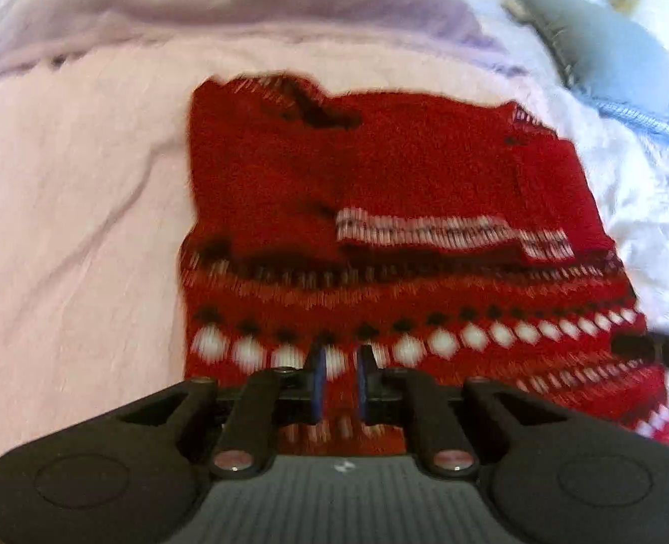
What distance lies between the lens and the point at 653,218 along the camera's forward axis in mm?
339

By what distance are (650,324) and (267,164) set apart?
14.23 inches

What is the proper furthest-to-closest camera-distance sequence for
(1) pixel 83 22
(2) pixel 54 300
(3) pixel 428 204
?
(1) pixel 83 22 → (3) pixel 428 204 → (2) pixel 54 300

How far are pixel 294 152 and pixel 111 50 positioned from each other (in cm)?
30.0

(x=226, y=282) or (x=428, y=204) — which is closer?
(x=226, y=282)

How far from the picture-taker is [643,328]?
24.7 cm

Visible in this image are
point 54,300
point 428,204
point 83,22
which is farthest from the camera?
point 83,22

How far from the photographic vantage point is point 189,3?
32.7cm

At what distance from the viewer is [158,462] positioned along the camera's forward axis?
5.6cm

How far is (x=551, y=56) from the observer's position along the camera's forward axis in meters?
0.493

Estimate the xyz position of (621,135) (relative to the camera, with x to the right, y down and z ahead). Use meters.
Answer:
(0.430, -0.204, 0.418)

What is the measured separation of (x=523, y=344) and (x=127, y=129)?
358 millimetres

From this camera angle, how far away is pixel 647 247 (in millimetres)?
311

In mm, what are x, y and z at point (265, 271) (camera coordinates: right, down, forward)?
(-40, 0, 216)

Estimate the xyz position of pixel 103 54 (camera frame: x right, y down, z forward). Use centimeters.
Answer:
(-27.2, -25.1, 32.5)

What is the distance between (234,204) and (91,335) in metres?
0.121

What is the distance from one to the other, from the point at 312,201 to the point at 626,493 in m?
0.226

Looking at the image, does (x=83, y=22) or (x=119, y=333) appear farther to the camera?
(x=83, y=22)

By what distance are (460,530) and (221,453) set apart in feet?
0.145

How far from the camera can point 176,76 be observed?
317 millimetres

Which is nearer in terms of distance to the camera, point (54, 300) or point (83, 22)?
point (54, 300)

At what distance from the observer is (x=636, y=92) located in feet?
1.390

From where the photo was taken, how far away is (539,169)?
0.999 feet
